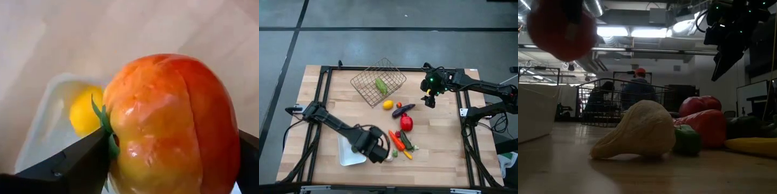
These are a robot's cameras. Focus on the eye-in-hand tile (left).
The wooden tabletop at (15, 42) is at a depth of 28.8 centimetres.
The z-distance from the camera to the spot at (238, 150) is 7.9 centimetres.
The depth of the shallow white rectangular tray at (50, 127) is 30.1 centimetres.
